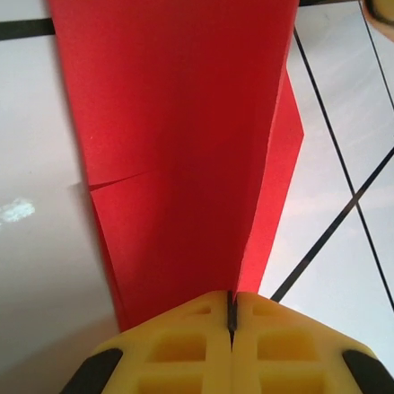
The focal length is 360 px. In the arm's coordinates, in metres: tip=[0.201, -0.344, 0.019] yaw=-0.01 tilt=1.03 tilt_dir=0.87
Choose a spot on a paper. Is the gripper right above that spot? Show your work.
Paper: at (184, 116)
Going straight down, the gripper lands at: (204, 307)
Offset right in the picture: about -0.014 m
Offset up in the picture: about 0.053 m
Picture right, in the arm's axes = (cos(yaw), sin(yaw)) = (cos(-0.01), sin(-0.01)) = (1.000, -0.010)
Picture up, in the arm's axes = (-sin(yaw), cos(yaw)) = (0.010, 1.000)
Move = offset right * picture right + offset up * picture up = -0.014 * (1.000, -0.010) + 0.053 * (0.010, 1.000) = (-0.013, 0.053) m
New position = tip + move = (0.201, -0.344) + (-0.013, 0.053) = (0.188, -0.291) m
Length of the move = sqrt((-0.013)^2 + 0.053^2) = 0.055 m
Lined up (within 0.02 m)? 0.055 >= 0.02, so no
